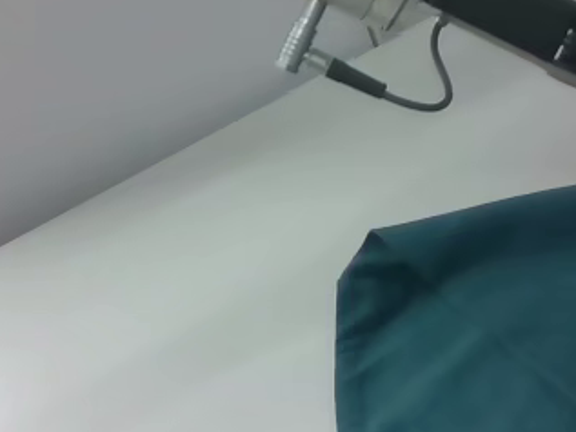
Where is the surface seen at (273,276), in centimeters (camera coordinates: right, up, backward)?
(-0.8, -3.5, -63.7)

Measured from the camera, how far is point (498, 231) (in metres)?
0.548

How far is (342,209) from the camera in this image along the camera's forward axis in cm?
67.7

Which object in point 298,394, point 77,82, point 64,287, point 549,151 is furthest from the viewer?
point 77,82

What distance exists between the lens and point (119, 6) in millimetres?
862

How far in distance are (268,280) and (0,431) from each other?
17.1cm

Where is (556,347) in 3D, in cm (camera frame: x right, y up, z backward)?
(11.2, -5.5, -46.0)

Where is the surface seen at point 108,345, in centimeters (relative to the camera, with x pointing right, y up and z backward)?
(-10.6, -7.7, -64.5)

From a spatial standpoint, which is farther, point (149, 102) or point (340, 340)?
point (149, 102)

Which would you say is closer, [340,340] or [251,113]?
[340,340]

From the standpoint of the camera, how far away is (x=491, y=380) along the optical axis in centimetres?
46.0

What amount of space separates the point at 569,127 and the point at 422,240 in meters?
0.144

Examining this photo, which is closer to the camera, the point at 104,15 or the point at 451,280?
the point at 451,280

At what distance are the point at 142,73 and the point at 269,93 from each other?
0.368 feet

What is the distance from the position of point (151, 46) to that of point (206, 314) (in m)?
0.325

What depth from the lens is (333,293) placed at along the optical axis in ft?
1.945

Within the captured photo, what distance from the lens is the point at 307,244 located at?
65.5 centimetres

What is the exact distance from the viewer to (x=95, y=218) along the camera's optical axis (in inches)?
32.95

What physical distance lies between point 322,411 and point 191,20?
1.536ft

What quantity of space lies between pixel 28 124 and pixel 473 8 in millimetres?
492

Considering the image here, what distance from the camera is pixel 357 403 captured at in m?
0.484

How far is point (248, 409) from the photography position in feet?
1.729

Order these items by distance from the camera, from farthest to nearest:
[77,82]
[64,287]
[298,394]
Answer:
[77,82] → [64,287] → [298,394]
